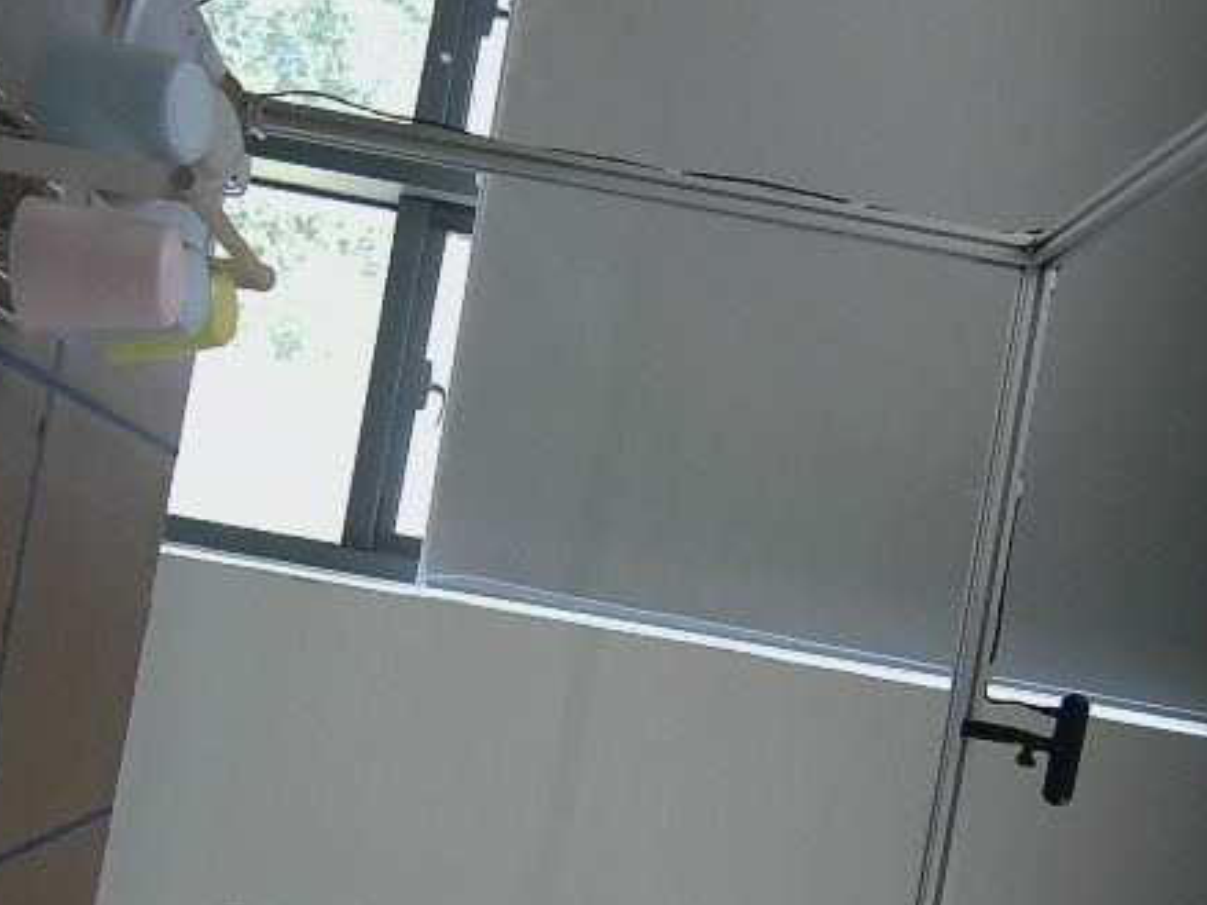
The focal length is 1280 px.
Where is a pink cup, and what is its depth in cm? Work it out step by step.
Location: (94, 270)
Edge pixels: (12, 264), (182, 264)
Size in pixels = 182 − 12 = 170 px
Actual size ≈ 9.2 cm
Depth = focal length × actual size ÷ size in pixels = 1280 × 9.2 ÷ 170 = 69.3 cm
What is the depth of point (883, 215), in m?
1.404
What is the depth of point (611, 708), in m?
2.519
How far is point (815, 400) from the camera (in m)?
2.606
